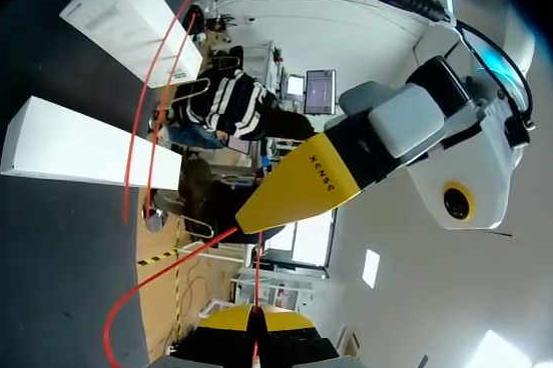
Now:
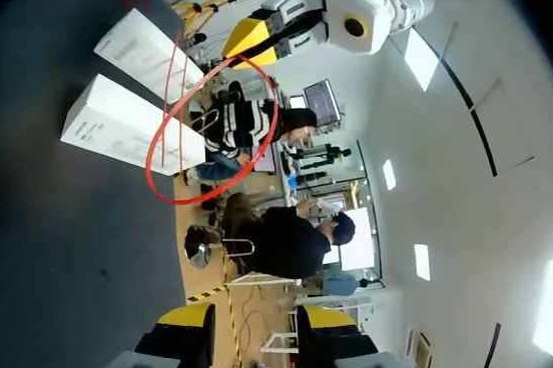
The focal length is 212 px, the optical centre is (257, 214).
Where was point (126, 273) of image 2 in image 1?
[87, 307]
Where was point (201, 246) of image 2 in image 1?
[159, 211]
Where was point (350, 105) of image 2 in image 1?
hidden
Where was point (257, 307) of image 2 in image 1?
[203, 273]
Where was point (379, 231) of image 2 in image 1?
[336, 223]
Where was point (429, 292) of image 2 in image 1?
[368, 297]
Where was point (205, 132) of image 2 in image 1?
[190, 100]
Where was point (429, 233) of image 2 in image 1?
[384, 245]
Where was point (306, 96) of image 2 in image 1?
[306, 79]
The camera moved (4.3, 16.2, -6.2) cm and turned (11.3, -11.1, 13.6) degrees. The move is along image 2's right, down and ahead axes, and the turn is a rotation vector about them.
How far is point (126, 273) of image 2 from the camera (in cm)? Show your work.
Match in image 1: (87, 307)
Lens distortion: too large to triangulate
Depth by eye ≈ 31.5 cm
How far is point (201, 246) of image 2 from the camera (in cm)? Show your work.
Match in image 1: (159, 211)
Lens distortion: too large to triangulate
Depth by eye ≈ 170.3 cm
